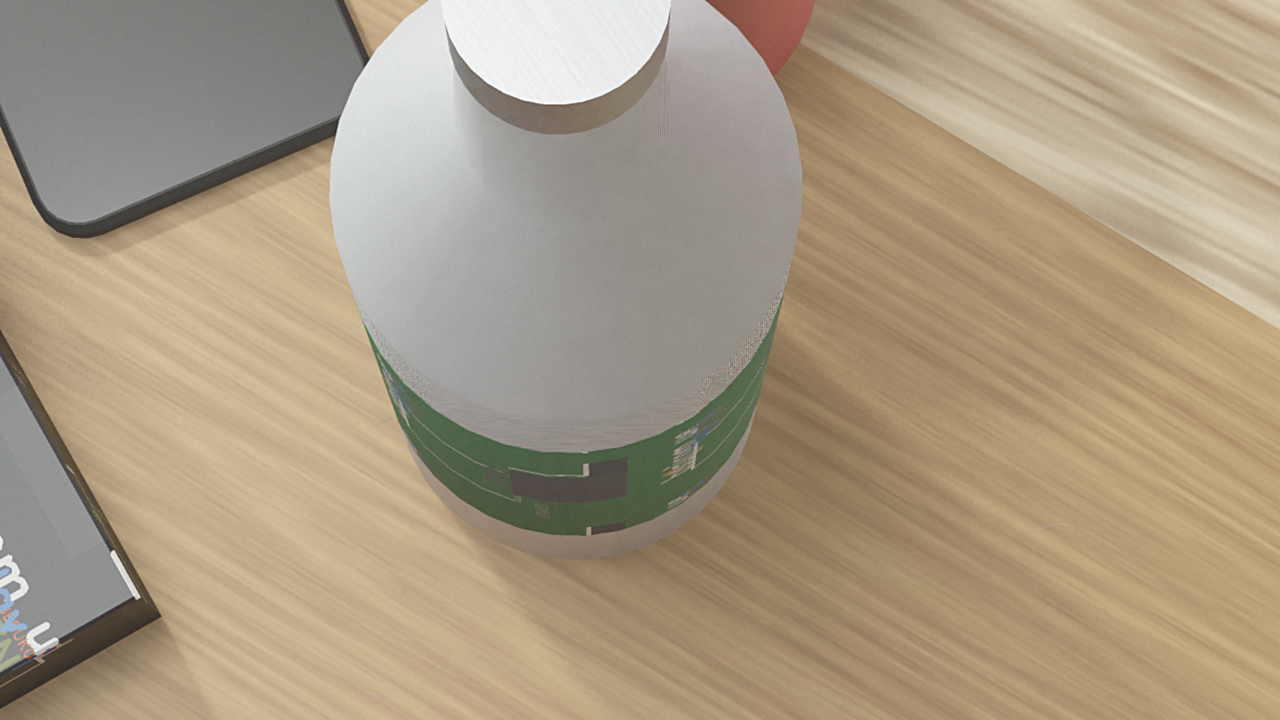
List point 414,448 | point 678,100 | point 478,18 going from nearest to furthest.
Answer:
point 478,18
point 678,100
point 414,448

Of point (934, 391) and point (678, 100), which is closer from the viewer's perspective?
point (678, 100)

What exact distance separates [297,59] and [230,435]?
0.080 m

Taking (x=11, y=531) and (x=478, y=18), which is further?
(x=11, y=531)

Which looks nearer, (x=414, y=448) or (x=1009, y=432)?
(x=414, y=448)

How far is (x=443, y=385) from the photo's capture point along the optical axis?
593 mm

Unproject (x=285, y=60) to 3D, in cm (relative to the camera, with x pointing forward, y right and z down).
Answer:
(78.5, -7.5, -6.3)

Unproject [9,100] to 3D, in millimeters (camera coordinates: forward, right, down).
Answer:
(783, -132, -54)

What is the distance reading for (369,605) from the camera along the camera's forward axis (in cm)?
77.3

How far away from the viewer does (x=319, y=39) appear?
786 mm

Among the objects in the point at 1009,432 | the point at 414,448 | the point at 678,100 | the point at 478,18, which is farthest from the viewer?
the point at 1009,432

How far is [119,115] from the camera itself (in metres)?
0.783

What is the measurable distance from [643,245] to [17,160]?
0.260m

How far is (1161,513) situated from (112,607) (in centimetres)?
21.8

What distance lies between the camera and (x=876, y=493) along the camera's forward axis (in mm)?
778

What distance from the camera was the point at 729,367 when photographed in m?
0.608

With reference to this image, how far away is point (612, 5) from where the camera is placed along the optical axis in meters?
0.485

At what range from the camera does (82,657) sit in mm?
765

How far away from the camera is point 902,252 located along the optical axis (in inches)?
31.00

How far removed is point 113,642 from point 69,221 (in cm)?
8.8

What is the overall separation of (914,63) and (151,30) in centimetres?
16.2

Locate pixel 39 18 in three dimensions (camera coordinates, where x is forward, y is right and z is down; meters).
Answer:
(0.786, -0.126, -0.072)

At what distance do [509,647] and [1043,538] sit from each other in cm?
11.3
